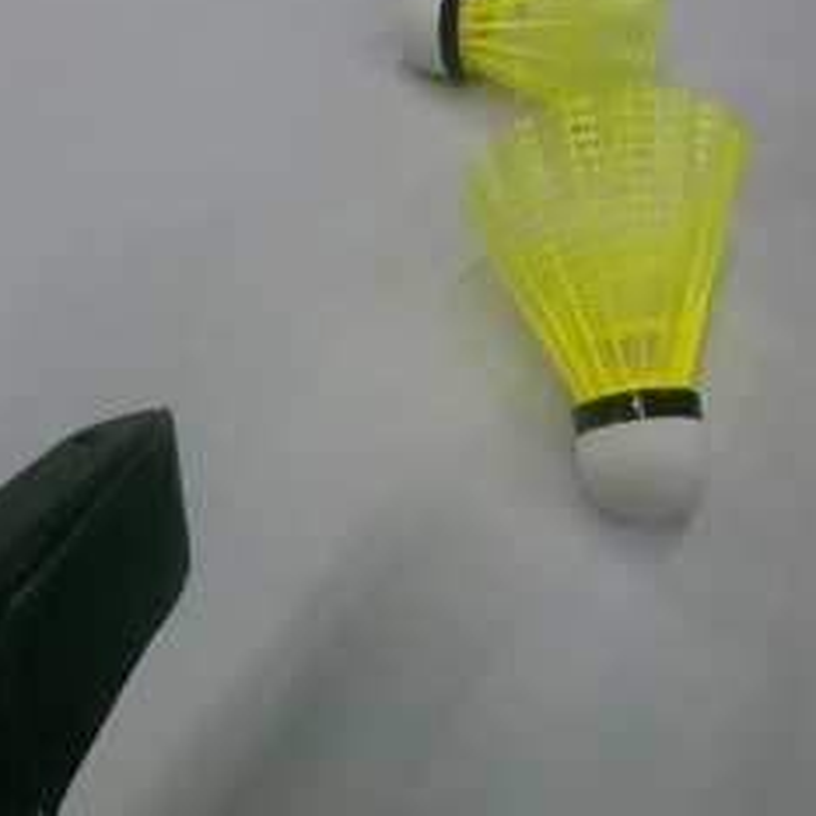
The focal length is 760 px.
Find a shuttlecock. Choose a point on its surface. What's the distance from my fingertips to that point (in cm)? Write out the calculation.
Where the fingertips would meet: pixel (510, 446), depth ≈ 11.4 cm
Shuttlecock: pixel (544, 33), depth ≈ 21.5 cm
Forward = object depth − fingertip depth = 21.5 − 11.4 = 10.1 cm
Right of the fingertips ≈ 1.8 cm
Down from the fingertips ≈ -11.0 cm
Distance = √(forward² + right² + down²) = √(10.1² + 1.8² + (-11.0)²) = 15.0 cm
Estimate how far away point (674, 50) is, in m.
0.277
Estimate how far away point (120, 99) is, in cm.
21.5
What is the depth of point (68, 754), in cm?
6.8
